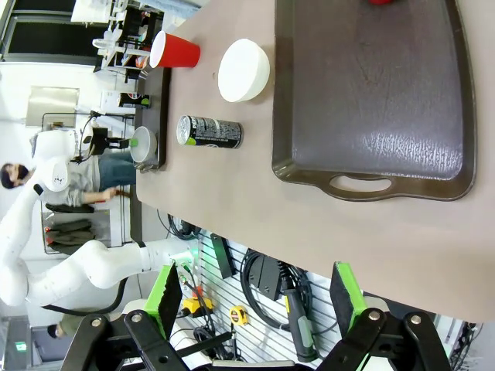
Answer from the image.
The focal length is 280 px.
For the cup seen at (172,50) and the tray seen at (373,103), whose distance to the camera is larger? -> The cup.
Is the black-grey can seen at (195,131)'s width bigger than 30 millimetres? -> Yes.
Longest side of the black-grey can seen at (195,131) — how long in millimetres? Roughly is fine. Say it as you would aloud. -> One hundred nineteen millimetres.
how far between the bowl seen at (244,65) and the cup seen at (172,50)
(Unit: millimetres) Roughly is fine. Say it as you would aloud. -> Two hundred sixty-two millimetres.
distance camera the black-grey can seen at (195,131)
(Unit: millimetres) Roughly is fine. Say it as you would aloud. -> Four hundred fifty-two millimetres.
